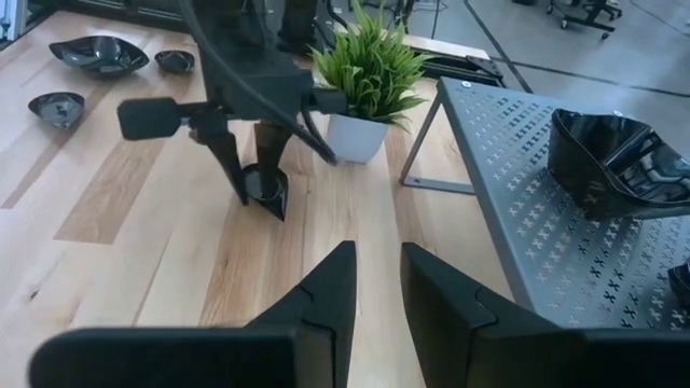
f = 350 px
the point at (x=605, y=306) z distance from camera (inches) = 7.4
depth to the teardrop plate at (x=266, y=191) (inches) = 13.6
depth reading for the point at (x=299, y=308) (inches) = 2.5
